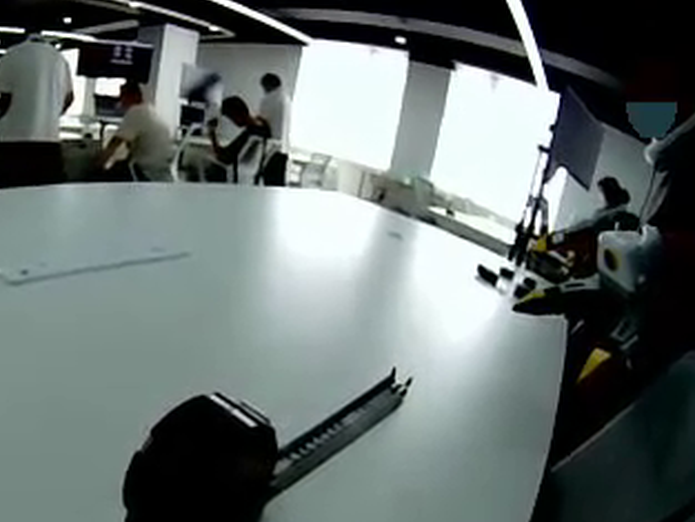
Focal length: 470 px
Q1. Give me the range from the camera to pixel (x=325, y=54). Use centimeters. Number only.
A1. 603.4

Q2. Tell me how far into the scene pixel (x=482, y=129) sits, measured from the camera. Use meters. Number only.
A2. 5.285

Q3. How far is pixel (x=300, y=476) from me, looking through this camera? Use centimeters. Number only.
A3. 30.4

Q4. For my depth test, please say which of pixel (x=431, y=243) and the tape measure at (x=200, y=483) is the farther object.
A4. pixel (x=431, y=243)

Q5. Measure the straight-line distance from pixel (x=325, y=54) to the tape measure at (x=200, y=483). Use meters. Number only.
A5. 6.532

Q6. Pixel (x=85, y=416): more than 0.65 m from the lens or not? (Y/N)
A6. N

